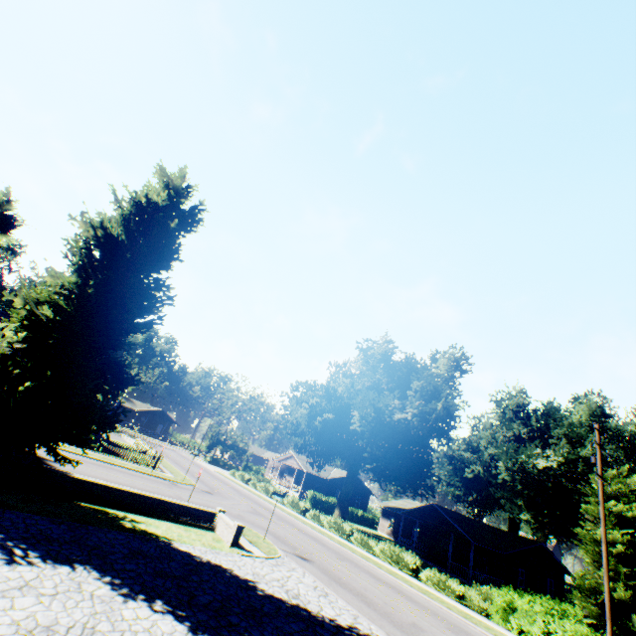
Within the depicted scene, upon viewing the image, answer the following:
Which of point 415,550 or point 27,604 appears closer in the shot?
point 27,604

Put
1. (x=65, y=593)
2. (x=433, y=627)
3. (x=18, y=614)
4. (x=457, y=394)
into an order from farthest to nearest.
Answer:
1. (x=457, y=394)
2. (x=433, y=627)
3. (x=65, y=593)
4. (x=18, y=614)

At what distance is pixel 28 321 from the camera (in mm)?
12219

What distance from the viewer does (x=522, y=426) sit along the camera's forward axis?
46.9m

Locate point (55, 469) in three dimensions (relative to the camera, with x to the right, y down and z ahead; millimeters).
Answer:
(-11391, 6568, 13781)

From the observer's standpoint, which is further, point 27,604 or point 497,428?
point 497,428

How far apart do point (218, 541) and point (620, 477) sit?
35713mm

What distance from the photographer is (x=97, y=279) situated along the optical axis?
14453 millimetres

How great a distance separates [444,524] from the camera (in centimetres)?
3466

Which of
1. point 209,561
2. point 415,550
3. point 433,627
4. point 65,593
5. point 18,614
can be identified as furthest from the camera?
point 415,550

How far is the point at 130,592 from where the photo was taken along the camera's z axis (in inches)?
326

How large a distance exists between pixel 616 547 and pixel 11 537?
3724 cm

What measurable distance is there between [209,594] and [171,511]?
7626 millimetres

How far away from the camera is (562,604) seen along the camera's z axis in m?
22.9

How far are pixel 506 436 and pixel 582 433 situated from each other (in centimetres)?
1053

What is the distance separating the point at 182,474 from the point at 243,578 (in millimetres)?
23794

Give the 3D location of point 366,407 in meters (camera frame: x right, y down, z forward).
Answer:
(4.73, 8.82, 31.19)

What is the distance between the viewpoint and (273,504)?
35188mm

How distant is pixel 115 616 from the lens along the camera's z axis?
715cm

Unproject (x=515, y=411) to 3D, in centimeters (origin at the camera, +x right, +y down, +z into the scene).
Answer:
(3028, 1441, 4881)

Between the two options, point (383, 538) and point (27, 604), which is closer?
point (27, 604)

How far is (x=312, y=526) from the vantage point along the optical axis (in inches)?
1174

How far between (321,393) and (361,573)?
2079cm
